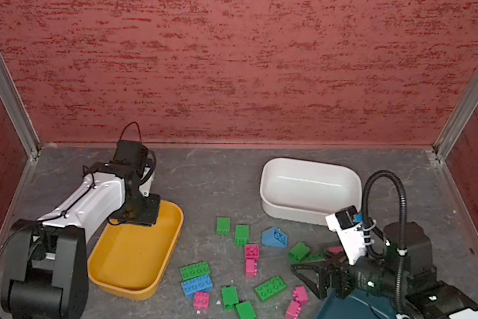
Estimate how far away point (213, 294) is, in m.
0.95
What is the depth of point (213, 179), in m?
1.17
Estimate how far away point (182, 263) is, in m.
1.00
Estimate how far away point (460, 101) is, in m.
1.16
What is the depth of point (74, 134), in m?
1.26
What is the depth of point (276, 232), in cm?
102.3
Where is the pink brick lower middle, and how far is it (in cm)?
(252, 261), 97.6 cm
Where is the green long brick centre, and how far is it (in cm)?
(273, 285), 94.6 cm
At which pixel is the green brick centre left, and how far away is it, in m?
(229, 295), 0.918 m
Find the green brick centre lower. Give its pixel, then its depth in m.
(247, 317), 0.888 m
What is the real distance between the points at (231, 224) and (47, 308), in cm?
58.8
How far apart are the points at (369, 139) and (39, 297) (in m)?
1.03
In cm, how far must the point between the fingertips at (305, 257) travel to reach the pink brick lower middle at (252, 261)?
19.2
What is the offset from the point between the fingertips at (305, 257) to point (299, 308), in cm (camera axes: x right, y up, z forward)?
0.7, -12.3, 9.6
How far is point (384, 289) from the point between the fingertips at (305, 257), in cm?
16.5
